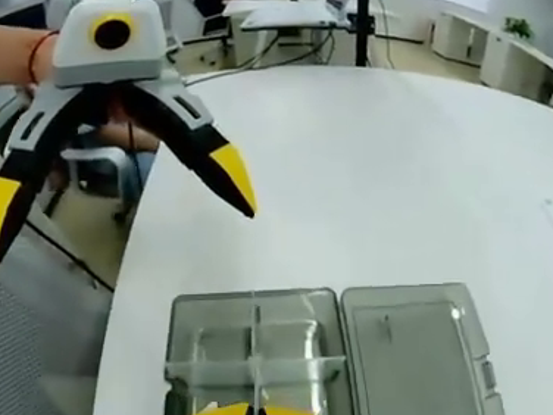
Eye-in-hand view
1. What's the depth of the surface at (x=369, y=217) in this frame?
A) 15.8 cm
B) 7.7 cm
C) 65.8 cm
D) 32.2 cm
D)
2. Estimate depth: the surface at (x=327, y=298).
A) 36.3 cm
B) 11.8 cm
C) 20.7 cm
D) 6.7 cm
C)
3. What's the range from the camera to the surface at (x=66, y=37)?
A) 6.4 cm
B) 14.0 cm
B)
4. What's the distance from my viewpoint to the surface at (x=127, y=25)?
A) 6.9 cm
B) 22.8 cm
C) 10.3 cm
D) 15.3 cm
D)
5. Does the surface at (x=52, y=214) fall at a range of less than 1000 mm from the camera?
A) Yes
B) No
B)
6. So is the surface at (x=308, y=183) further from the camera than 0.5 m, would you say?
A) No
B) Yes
A)
